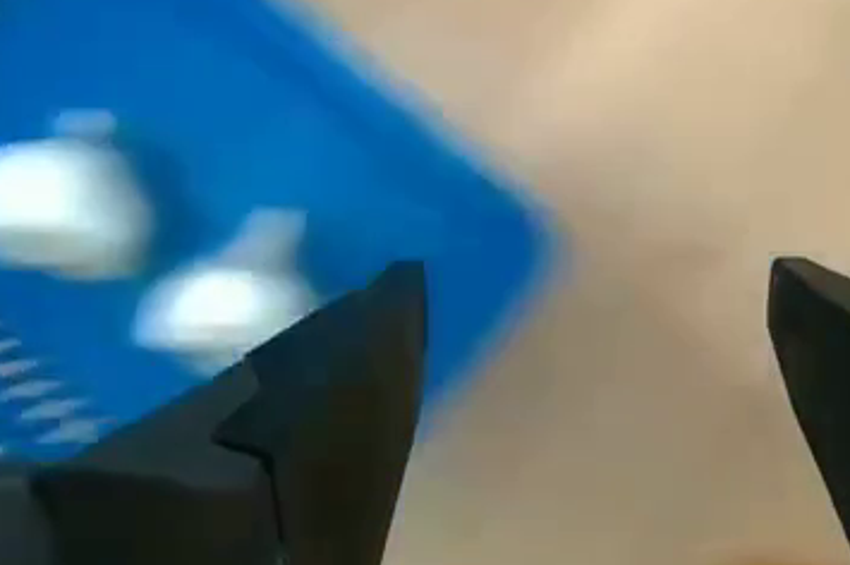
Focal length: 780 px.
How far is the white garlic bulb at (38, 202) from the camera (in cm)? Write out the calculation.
Physical size ≈ 3.1 cm
Edge pixels: (13, 143), (70, 275)
Size in the image = sqrt((70 - 13)^2 + (275 - 143)^2) = 144 px
Depth = focal length * physical size / size in the image = 780 * 3.1 / 144 = 16.8 cm
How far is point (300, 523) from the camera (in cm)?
6.5
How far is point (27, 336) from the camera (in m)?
0.18
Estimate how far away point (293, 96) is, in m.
0.19
